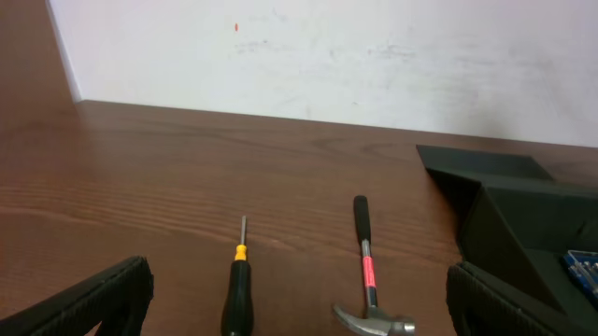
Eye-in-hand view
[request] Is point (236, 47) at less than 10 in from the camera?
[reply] no
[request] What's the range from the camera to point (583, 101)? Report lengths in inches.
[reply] around 20.7 in
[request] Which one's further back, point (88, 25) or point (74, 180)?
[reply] point (88, 25)
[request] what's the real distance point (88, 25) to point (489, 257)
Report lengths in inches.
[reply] around 30.0 in
